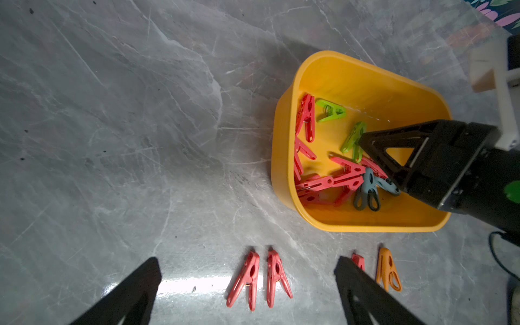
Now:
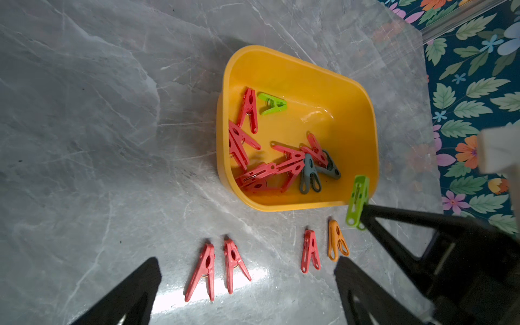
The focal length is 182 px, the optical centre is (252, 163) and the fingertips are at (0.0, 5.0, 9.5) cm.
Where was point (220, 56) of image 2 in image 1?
[283, 61]
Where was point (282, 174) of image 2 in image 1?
[337, 187]
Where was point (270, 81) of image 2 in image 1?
[332, 87]
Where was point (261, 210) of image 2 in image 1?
[312, 224]
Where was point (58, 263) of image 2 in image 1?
[124, 247]
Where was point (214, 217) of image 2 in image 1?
[261, 226]
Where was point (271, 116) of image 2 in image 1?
[328, 124]
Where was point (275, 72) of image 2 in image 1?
[341, 80]
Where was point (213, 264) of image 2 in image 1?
[257, 274]
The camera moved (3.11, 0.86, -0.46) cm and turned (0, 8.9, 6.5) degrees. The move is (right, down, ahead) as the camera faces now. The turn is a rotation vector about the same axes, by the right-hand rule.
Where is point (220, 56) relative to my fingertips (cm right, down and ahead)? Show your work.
In image 1: (283, 61)
Lens distortion: small
Without the rotation = (283, 61) rotated by (0, -8.9, -6.5) degrees = (243, 61)
Parallax in x = 243 − 220 = 23 px
Pixels from centre = 243 − 252 = -9 px
Depth = (focal length × move right − pixels from centre × move ahead) ÷ parallax = (182 × 3.11 − (-9) × (-0.46)) ÷ 23 = (566.02 − 4.14) ÷ 23 = 561.88 ÷ 23 = 24.4 cm
Right of the camera ≈ -4.2 cm
Down from the camera ≈ -13.5 cm
From the fingertips = (right, down, depth) − fingertips = (-4.2, -13.5, 24.4) − (0.0, 5.0, 9.5) = (-4.2, -18.5, 14.9) cm
If I closed now, would that point be between the fingertips? no
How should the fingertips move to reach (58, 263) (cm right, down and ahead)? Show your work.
In image 1: (124, 247)
Lens distortion: small
Without the rotation = (124, 247) rotated by (0, -8.9, -6.5) degrees = (89, 276)
Parallax in x = 89 − 58 = 31 px
Pixels from centre = 89 − 252 = -163 px
Depth = (focal length × move right − pixels from centre × move ahead) ÷ parallax = (182 × 3.11 − (-163) × (-0.46)) ÷ 31 = (566.02 − 74.98) ÷ 31 = 491.04 ÷ 31 = 15.8 cm
Right of the camera ≈ -16.9 cm
Down from the camera ≈ 8.2 cm
From the fingertips = (right, down, depth) − fingertips = (-16.9, 8.2, 15.8) − (0.0, 5.0, 9.5) = (-16.9, 3.2, 6.3) cm
If I closed now, would that point be between the fingertips? no
